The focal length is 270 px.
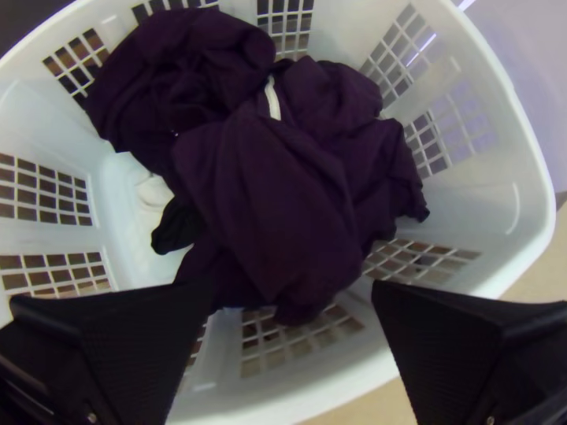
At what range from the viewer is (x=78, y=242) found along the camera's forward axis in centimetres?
29.6

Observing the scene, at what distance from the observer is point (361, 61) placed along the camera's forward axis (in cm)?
35.3

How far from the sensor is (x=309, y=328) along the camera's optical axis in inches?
7.59

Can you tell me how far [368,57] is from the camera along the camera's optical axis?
13.32 inches

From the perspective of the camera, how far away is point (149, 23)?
0.22m

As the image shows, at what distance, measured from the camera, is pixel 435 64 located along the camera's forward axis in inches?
9.61

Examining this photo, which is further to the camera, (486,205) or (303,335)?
(486,205)

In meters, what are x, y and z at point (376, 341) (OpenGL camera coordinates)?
(0.057, -0.080, -0.147)

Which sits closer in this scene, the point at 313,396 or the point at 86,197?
the point at 313,396

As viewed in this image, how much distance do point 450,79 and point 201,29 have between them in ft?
0.91

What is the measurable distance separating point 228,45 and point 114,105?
16.2 cm

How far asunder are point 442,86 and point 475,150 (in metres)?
0.08

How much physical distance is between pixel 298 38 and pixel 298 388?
0.42m

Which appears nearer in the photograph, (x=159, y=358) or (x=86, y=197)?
(x=159, y=358)

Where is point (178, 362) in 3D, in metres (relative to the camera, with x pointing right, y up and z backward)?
(-0.036, -0.051, -0.078)

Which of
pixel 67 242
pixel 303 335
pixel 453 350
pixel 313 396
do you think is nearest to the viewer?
pixel 453 350

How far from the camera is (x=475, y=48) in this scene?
184 millimetres

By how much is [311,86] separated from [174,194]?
0.21 metres

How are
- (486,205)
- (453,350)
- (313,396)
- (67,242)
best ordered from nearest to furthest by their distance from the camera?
1. (453,350)
2. (313,396)
3. (486,205)
4. (67,242)

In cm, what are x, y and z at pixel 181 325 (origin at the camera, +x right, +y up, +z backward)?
(-3.5, -3.8, -8.2)

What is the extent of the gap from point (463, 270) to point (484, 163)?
0.443 feet

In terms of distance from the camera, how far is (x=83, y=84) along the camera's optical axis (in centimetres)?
25.5

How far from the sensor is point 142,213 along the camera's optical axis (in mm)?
375
